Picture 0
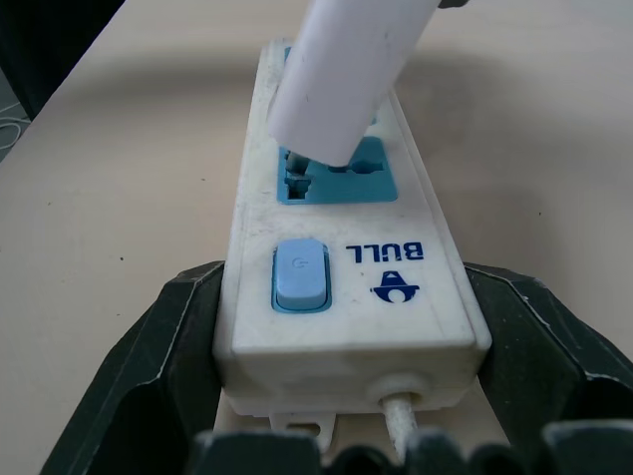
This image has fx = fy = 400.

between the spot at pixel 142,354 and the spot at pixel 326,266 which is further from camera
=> The spot at pixel 326,266.
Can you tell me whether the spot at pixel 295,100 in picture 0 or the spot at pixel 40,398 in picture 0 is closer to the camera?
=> The spot at pixel 295,100 in picture 0.
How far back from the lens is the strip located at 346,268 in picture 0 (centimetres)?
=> 8.6 centimetres.
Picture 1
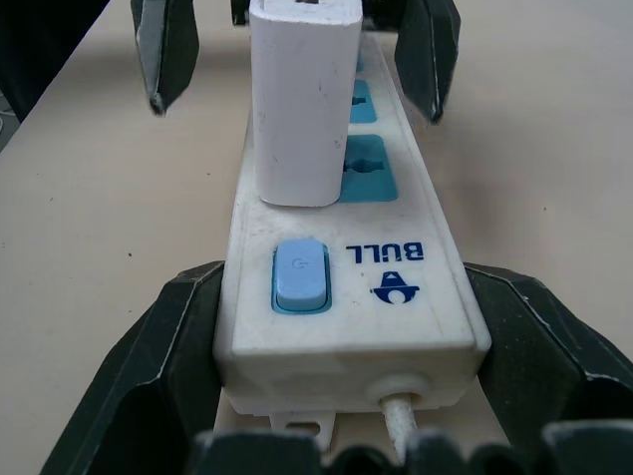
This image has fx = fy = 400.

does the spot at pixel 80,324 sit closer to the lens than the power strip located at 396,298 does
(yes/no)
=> No.
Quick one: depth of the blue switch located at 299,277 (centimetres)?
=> 8.4 centimetres.
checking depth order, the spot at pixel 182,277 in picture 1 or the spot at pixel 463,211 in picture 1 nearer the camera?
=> The spot at pixel 182,277 in picture 1.
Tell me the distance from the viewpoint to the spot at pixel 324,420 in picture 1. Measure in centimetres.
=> 9.3 centimetres.
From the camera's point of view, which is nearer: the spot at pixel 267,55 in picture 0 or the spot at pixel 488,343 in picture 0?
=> The spot at pixel 488,343 in picture 0.
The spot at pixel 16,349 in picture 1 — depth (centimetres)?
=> 11.4 centimetres.
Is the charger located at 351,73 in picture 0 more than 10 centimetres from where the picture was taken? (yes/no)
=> No.
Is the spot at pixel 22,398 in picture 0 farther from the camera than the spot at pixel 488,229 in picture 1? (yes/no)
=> No.
